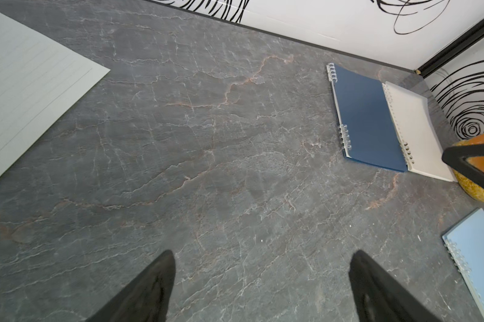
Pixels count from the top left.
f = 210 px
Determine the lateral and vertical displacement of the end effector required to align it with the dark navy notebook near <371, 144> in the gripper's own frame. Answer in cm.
right: 20.0 centimeters, down: 9.1 centimeters
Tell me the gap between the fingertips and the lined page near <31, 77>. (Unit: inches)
11.1 inches
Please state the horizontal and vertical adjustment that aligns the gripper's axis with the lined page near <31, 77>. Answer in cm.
left: 23.4 centimeters, up: 4.9 centimeters
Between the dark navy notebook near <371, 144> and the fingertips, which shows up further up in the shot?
the dark navy notebook near <371, 144>
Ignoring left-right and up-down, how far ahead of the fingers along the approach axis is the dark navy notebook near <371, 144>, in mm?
276 millimeters
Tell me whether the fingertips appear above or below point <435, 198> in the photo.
below
